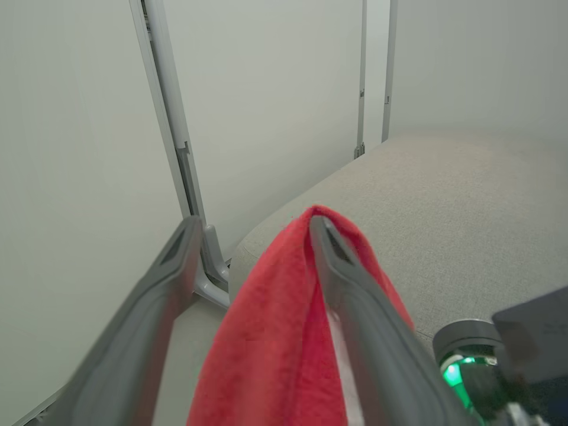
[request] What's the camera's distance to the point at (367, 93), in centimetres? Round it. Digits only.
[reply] 132
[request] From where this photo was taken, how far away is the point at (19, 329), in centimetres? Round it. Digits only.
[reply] 50
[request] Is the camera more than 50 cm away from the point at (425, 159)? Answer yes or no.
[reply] Yes.
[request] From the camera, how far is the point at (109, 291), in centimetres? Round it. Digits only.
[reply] 63
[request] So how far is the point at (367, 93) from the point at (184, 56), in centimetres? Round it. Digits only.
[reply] 95
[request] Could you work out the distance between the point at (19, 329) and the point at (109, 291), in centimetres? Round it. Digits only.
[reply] 17
